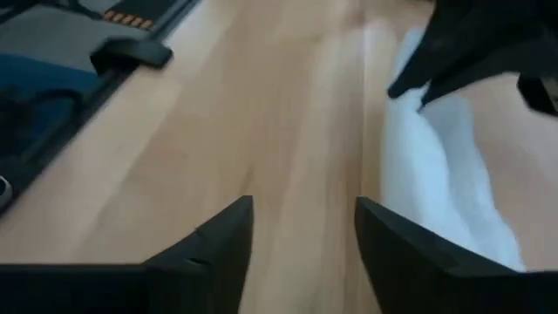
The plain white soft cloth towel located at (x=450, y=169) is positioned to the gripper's right.
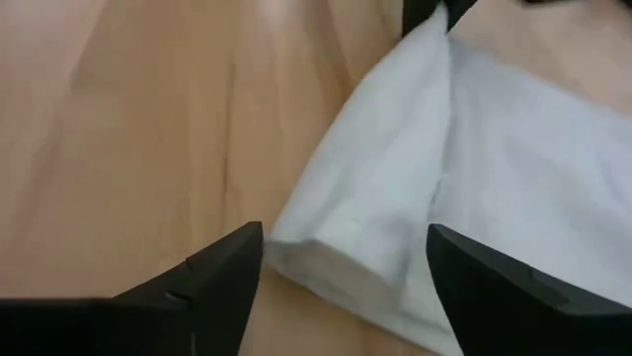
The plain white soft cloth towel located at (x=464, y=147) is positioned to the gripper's right.
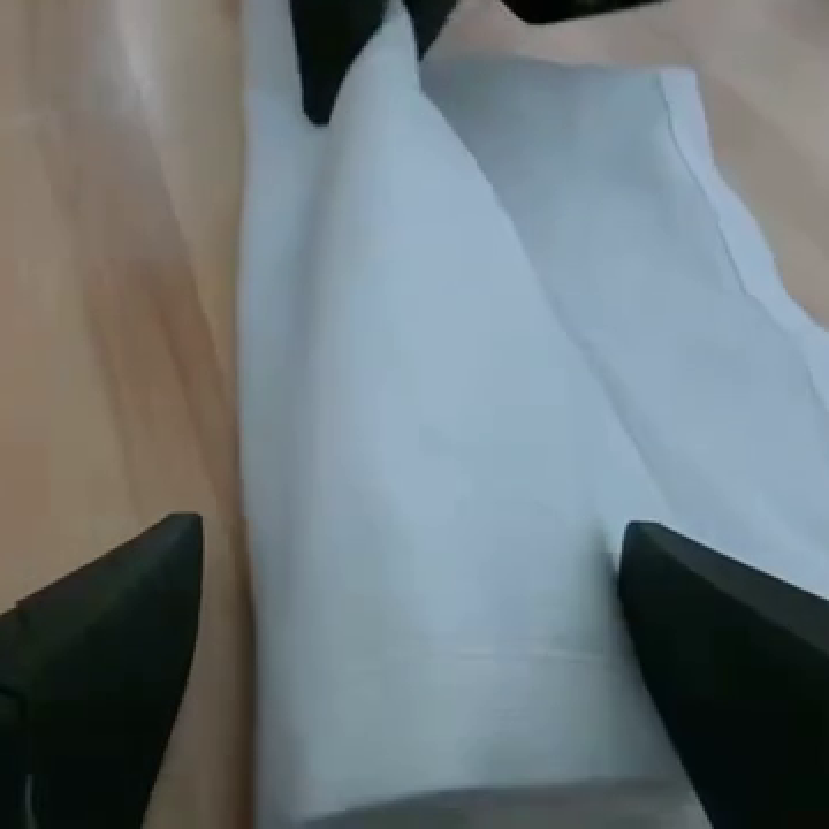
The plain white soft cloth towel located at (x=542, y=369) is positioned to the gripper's right.
